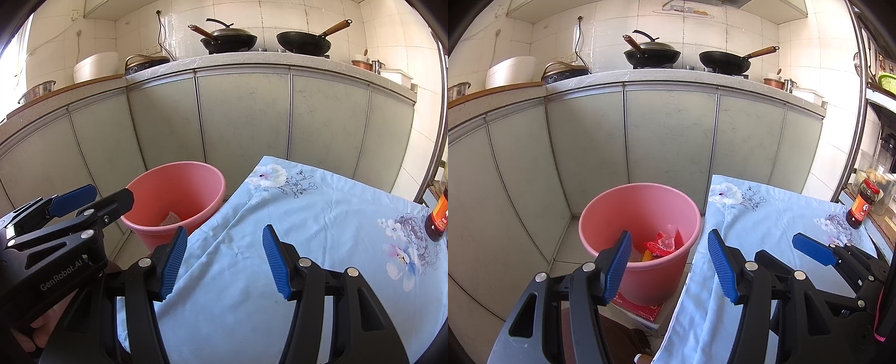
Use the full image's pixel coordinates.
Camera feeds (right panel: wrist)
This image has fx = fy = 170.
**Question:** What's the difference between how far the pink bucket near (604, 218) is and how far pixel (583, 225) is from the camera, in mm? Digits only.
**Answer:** 91

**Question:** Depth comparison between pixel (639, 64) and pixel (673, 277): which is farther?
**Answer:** pixel (639, 64)

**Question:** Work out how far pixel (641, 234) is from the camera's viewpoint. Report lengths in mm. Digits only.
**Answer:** 445

